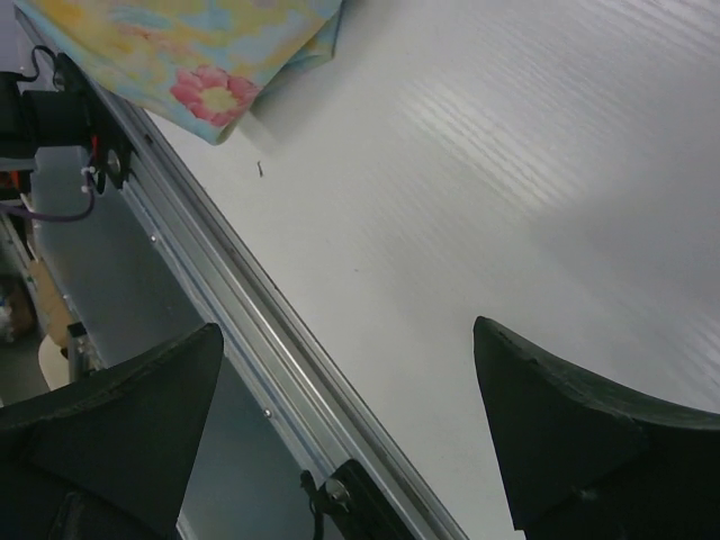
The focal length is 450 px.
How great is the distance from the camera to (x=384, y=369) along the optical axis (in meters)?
0.29

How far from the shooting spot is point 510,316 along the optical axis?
22.1cm

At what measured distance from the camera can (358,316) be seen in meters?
0.30

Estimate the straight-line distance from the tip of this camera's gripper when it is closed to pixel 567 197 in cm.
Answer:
11.3

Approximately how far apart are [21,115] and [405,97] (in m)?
0.45

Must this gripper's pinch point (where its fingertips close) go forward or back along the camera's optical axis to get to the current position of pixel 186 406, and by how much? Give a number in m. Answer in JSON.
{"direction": "back", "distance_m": 0.030}

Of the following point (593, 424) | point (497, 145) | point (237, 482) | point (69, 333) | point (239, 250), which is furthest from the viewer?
point (69, 333)

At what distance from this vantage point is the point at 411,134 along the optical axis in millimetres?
234

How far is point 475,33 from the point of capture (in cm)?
19.8

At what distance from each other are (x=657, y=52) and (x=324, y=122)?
6.92 inches

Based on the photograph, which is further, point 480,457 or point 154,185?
point 154,185

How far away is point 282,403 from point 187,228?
0.20 m

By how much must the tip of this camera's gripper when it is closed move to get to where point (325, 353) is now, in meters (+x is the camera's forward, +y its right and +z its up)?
(0.185, -0.022, -0.041)

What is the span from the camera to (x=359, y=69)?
247 mm

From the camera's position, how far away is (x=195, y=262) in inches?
17.61

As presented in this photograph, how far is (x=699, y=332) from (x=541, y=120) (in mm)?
104

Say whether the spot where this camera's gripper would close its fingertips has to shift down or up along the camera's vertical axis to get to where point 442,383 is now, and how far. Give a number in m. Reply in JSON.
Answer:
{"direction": "down", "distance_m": 0.046}

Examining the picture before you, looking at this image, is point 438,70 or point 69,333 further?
point 69,333

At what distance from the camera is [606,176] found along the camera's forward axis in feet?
0.58

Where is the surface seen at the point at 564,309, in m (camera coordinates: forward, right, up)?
(0.201, 0.092, -0.017)

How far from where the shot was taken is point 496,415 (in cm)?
12.6

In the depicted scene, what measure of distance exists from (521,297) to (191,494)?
0.61m

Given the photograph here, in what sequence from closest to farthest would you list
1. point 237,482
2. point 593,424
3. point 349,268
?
point 593,424 < point 349,268 < point 237,482

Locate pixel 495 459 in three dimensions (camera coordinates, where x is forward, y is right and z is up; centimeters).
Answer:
(24.9, 7.5, -10.5)

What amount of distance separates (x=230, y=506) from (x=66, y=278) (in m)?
0.58

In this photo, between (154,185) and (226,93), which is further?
(154,185)

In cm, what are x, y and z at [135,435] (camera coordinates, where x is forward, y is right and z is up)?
(9.3, -4.8, -3.4)
